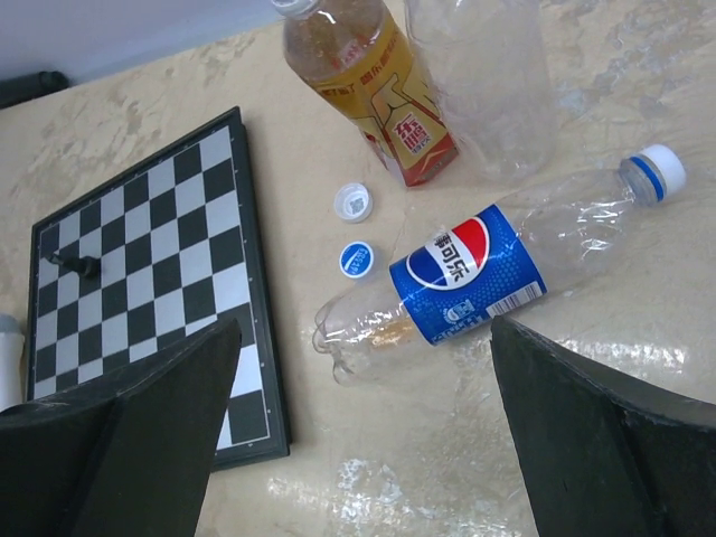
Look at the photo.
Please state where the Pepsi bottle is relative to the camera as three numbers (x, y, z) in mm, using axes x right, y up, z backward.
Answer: [104, 22, -247]
